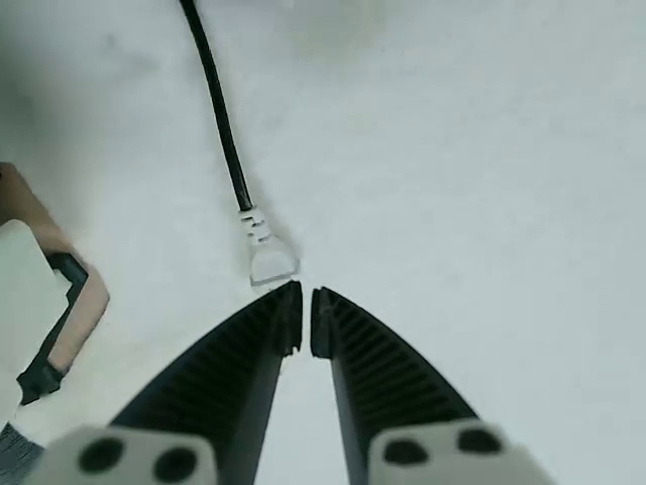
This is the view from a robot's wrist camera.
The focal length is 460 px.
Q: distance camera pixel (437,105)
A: Depth: 193 mm.
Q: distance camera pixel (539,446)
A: Depth: 300 mm.
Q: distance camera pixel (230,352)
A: Depth: 103 mm.
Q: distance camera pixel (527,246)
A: Depth: 232 mm.
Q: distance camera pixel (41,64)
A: Depth: 165 mm.
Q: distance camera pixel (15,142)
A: Depth: 175 mm.
